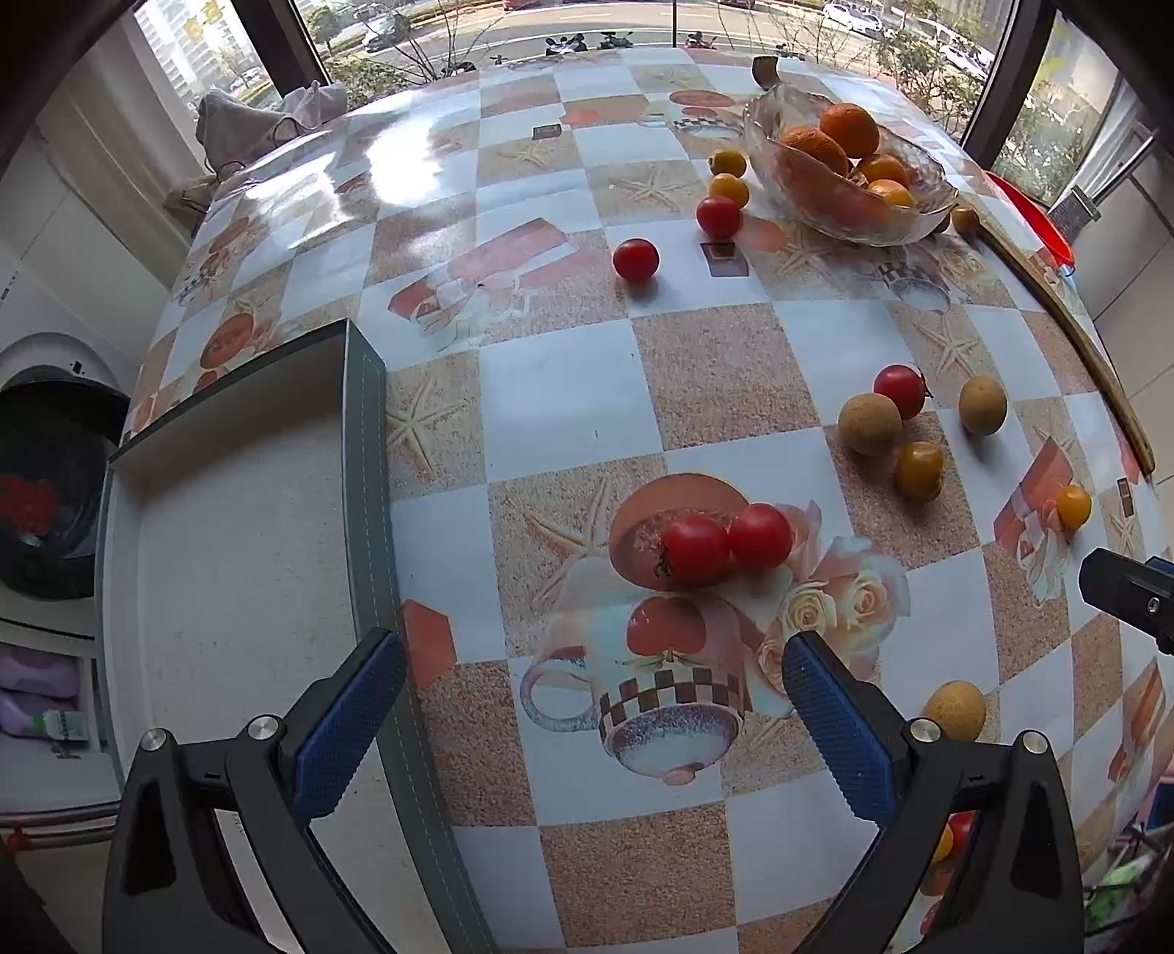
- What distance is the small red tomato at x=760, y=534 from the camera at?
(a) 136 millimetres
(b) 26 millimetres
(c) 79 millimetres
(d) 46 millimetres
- a
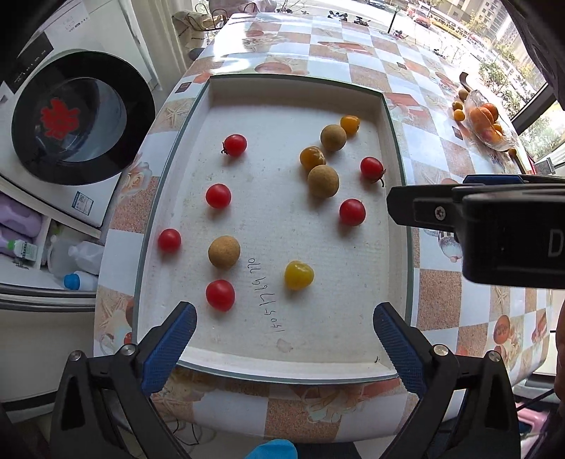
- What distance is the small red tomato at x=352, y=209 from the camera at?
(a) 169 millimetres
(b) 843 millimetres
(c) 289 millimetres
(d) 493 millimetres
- a
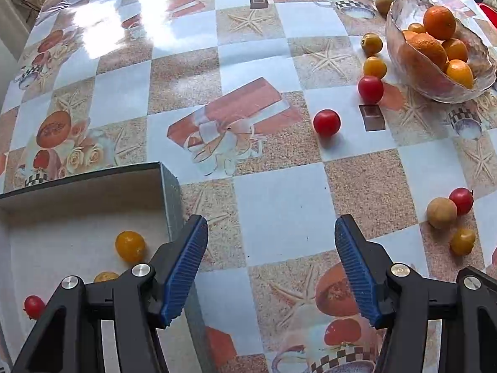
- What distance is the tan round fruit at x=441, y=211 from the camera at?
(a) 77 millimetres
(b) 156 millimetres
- b
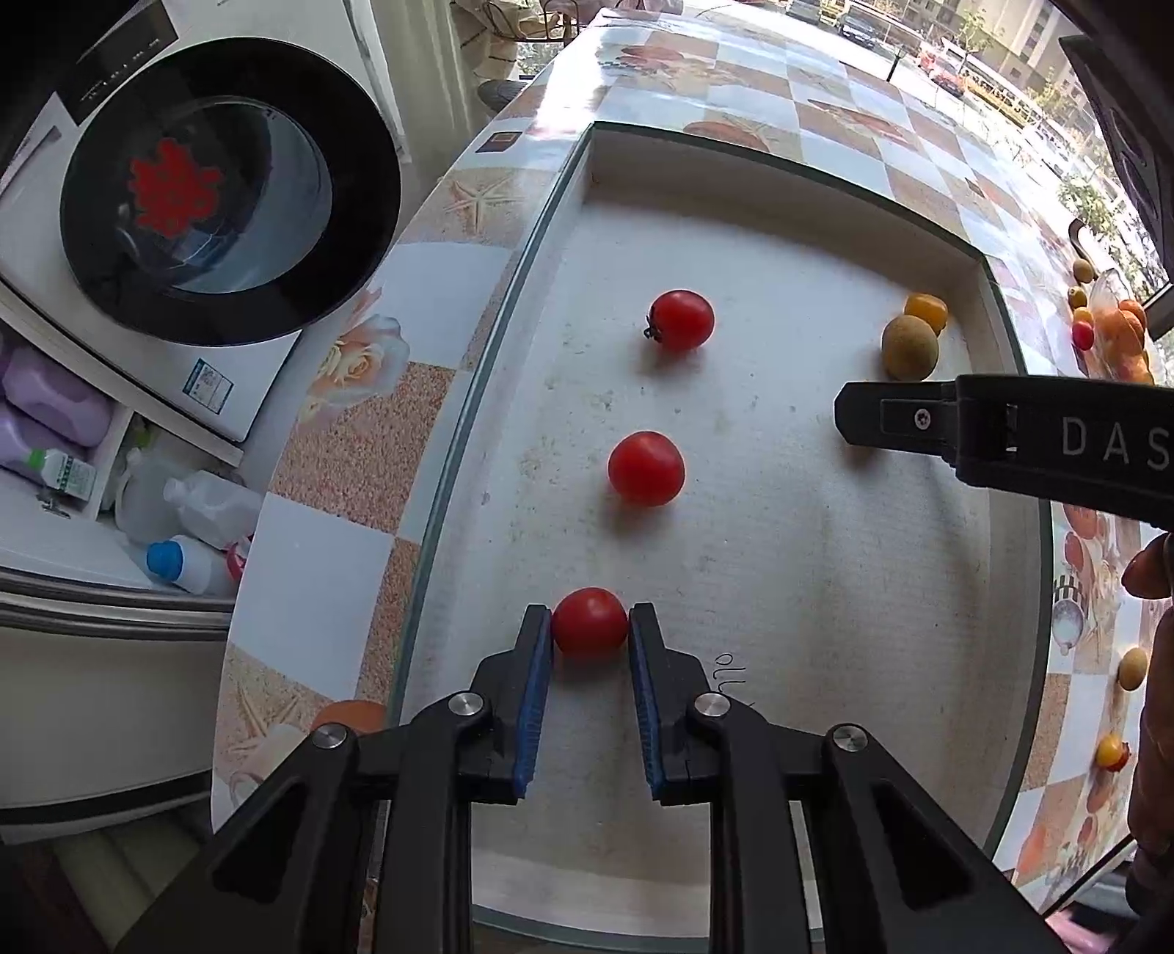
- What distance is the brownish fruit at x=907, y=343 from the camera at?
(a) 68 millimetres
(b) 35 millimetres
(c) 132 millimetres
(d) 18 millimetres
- c
